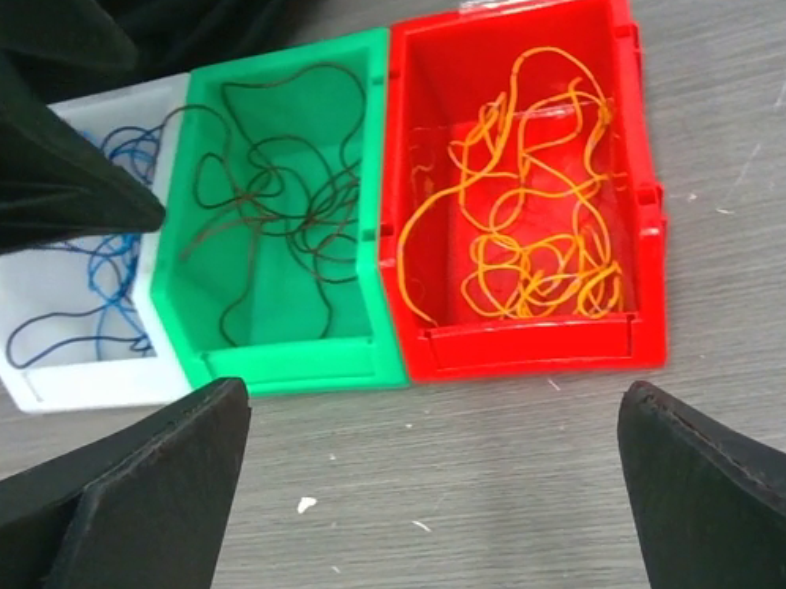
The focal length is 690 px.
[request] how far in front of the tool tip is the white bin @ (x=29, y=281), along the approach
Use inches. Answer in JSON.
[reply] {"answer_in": 7.4}
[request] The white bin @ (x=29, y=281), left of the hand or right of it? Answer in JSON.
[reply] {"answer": "left"}
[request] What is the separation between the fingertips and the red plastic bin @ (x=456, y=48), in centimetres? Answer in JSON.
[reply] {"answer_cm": 25.8}
